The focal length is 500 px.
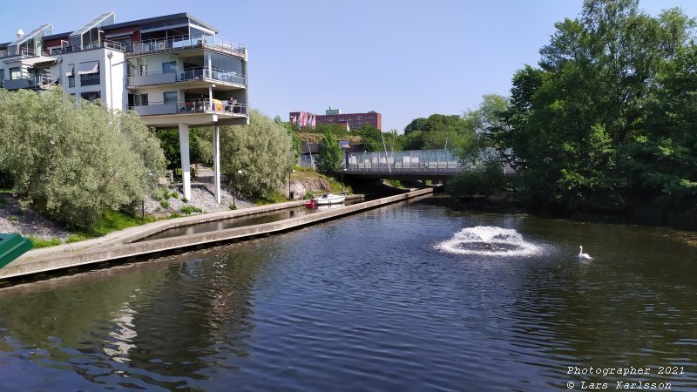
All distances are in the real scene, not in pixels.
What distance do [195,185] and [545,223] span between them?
36.1 m

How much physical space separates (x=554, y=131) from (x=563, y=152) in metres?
2.72

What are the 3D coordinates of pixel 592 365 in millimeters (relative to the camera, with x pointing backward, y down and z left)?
(-12906, 4390, -6309)

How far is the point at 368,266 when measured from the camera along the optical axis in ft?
84.3

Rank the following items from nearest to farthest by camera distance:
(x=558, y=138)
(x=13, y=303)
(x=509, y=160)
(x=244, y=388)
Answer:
(x=244, y=388)
(x=13, y=303)
(x=558, y=138)
(x=509, y=160)

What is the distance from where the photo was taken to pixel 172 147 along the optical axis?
5847 cm

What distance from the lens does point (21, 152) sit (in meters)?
29.6

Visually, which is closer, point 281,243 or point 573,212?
point 281,243

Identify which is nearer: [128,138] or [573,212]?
[128,138]

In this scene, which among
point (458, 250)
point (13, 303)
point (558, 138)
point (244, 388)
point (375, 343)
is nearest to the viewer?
point (244, 388)

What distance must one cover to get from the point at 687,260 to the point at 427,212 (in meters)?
30.2

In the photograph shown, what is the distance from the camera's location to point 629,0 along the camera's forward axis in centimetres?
4722

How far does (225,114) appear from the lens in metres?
47.8

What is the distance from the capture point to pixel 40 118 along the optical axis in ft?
101

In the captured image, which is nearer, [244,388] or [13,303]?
[244,388]

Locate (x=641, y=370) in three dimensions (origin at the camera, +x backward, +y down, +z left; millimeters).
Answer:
(-12508, 4386, -7361)

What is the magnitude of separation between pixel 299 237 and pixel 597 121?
32.0m

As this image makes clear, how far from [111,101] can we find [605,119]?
48.1 metres

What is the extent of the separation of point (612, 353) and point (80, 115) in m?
31.7

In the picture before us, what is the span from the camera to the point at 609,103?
48.7m

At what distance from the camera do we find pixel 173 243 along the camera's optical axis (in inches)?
1199

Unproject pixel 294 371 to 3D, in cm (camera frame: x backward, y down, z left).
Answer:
(-1262, 445, 136)

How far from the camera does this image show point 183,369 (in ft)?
42.4
